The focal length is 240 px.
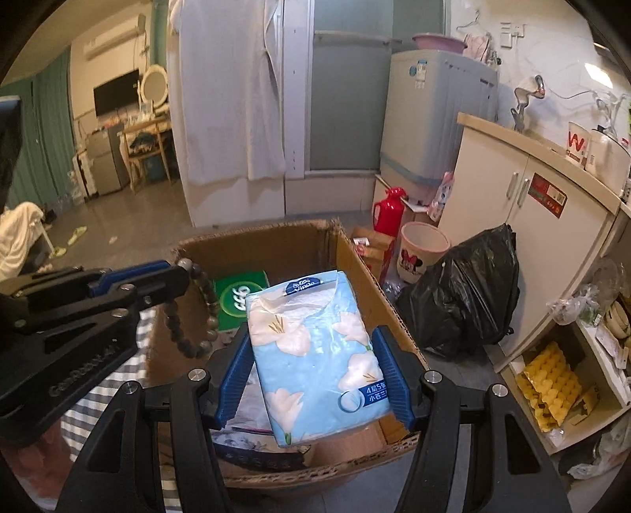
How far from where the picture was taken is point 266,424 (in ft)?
0.68

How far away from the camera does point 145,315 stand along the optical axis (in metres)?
0.23

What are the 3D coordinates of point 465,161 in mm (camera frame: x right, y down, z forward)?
(612, -420, 794)

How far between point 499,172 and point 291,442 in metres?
0.95

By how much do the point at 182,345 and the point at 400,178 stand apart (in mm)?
1245

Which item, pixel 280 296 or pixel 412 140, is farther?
pixel 412 140

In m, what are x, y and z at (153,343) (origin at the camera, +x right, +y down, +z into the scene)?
(-0.145, 0.071, 0.176)

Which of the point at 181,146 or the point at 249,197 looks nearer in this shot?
the point at 181,146

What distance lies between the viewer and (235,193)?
1321 mm

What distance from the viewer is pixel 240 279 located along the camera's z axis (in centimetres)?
32.7

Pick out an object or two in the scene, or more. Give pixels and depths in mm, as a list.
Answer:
- tissue pack (316, 355): 92 mm

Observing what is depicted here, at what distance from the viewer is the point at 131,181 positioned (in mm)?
2027

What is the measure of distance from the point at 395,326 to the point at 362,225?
131.4 cm

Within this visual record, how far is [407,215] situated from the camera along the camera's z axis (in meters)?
1.12

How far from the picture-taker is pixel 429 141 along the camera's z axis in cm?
87.3

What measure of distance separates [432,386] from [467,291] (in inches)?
30.62

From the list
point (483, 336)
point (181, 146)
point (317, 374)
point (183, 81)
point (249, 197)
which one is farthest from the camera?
point (249, 197)

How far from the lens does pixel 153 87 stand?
1680 millimetres
